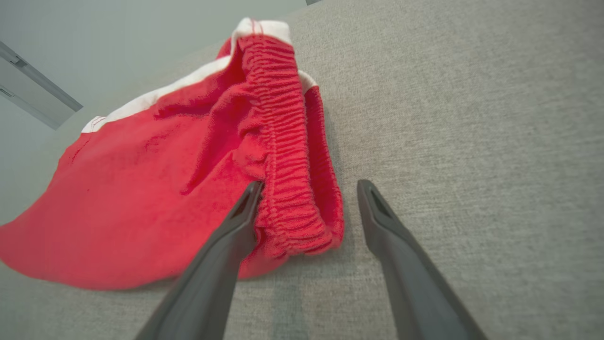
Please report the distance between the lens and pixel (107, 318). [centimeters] 13.7 cm
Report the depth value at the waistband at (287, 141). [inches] 3.7 in
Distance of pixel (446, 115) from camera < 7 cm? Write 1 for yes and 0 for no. 0
